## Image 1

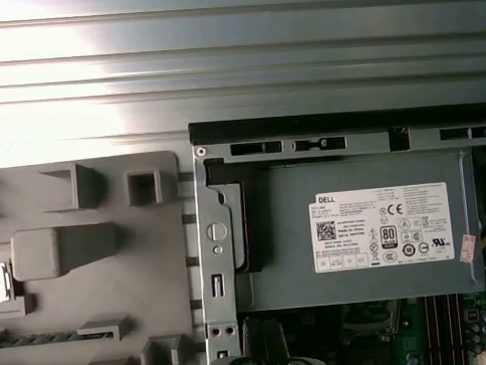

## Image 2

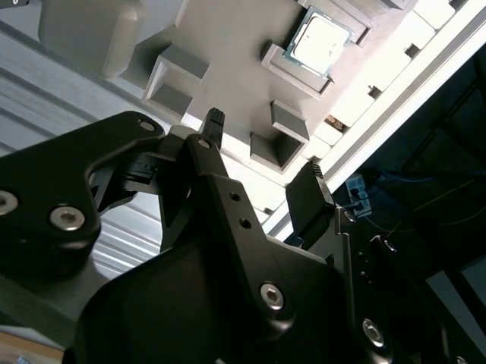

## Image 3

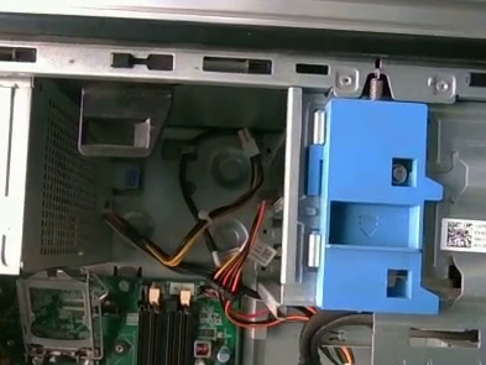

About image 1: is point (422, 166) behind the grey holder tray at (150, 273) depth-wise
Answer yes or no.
no
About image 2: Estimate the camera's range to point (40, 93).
about 26.7 centimetres
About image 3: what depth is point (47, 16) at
about 19.1 centimetres
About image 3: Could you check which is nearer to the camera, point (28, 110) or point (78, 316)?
point (28, 110)
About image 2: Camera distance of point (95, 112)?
about 27.6 centimetres
